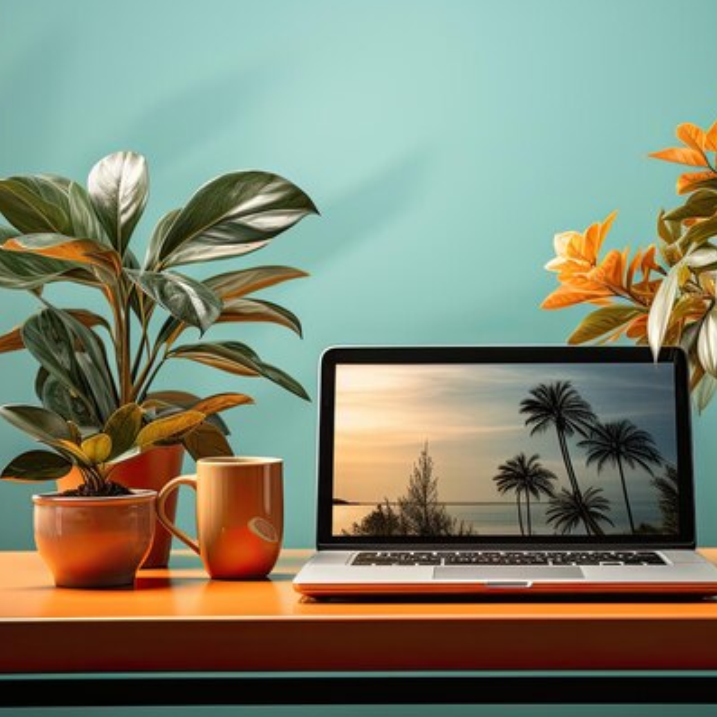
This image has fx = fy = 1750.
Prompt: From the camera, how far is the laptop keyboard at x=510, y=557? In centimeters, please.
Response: The depth is 149.9 cm.

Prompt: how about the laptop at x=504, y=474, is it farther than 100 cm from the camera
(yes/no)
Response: yes

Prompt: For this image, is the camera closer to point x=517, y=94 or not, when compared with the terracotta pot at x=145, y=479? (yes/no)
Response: no

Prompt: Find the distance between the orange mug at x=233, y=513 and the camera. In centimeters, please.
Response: Close to 148.2 cm.

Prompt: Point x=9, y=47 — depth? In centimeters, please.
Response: Somewhere near 190.1 cm.

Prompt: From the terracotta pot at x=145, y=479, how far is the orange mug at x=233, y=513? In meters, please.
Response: 0.138 m

